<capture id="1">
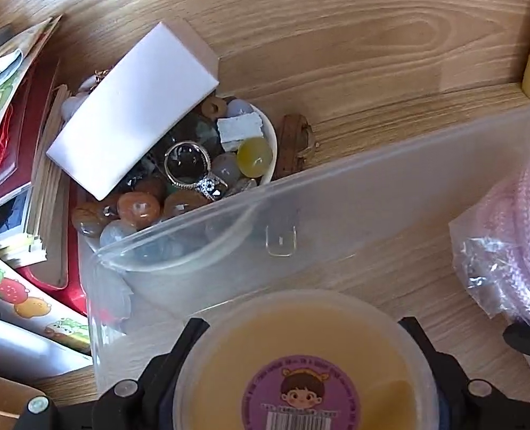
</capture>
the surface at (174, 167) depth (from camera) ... 13.7 centimeters.
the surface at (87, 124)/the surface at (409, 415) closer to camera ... The surface at (409, 415).
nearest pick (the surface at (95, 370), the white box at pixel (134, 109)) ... The surface at (95, 370).
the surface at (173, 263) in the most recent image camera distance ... 12.8 centimeters.
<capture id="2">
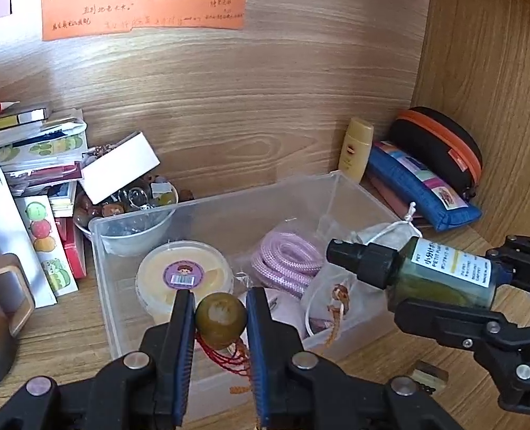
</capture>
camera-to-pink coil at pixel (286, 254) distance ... 31.2 centimeters.
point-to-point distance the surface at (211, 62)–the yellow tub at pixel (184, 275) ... 22.8 centimeters.
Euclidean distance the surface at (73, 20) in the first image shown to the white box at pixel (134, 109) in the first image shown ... 8.5 centimeters.
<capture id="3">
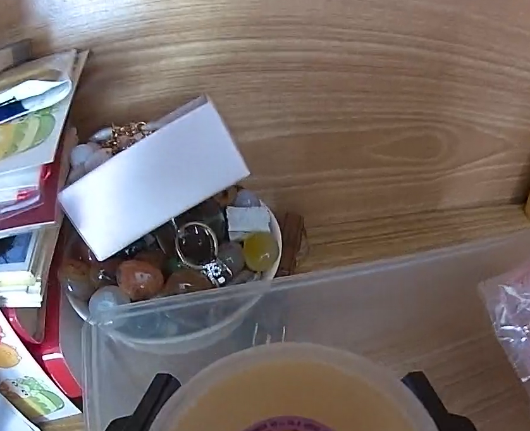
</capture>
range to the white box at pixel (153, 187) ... 14.3 centimeters.
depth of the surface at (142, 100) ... 19.2 centimeters.
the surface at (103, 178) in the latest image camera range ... 13.7 centimeters.
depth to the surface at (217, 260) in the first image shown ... 13.7 centimeters.
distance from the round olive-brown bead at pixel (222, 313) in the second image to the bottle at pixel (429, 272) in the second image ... 9.5 centimeters.
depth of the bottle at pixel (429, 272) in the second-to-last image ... 13.5 centimeters.
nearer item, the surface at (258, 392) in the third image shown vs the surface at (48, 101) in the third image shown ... The surface at (258, 392) in the third image shown.
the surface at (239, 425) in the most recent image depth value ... 7.2 centimeters.
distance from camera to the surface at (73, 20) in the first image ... 12.8 centimeters.
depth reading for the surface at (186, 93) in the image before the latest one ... 32.4 centimeters.
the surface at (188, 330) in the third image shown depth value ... 14.4 centimeters.
